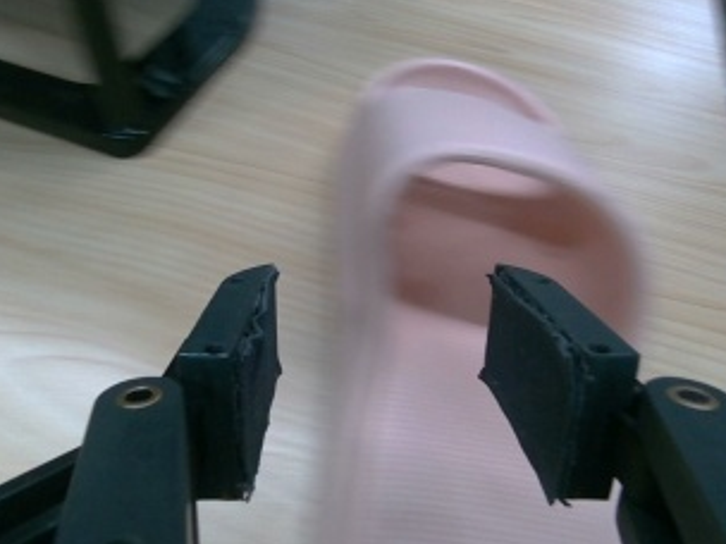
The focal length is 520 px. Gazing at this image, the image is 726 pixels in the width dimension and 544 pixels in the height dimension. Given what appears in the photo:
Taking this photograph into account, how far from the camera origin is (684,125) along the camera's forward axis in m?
0.298

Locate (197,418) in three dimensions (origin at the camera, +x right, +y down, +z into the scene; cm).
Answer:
(-2.3, 2.1, 7.2)

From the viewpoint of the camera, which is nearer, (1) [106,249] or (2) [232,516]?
(2) [232,516]

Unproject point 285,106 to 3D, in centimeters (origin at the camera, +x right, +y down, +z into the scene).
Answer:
(-4.1, -8.8, 27.3)

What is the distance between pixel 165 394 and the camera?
6.7 centimetres

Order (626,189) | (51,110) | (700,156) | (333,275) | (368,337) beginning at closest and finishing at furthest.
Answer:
(368,337) → (333,275) → (51,110) → (626,189) → (700,156)

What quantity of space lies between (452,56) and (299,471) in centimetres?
25.8

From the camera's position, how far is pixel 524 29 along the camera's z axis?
34.4 cm

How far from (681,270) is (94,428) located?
0.244 metres

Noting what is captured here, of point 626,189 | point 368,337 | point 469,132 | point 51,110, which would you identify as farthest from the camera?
point 626,189

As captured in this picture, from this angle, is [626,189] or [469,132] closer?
[469,132]

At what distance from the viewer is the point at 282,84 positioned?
0.283m

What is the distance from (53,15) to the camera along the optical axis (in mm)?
302

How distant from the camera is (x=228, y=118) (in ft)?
0.861

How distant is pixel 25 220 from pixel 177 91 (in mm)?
95

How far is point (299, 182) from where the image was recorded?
24.0 centimetres

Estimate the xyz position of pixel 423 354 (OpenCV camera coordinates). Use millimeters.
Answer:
(22, 30, 192)

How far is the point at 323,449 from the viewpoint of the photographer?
169mm

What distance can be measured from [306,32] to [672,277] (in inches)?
9.57

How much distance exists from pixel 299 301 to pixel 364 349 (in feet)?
0.107

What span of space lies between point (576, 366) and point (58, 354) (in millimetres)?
174

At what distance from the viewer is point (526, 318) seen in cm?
8.6

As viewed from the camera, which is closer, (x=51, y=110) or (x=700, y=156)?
(x=51, y=110)
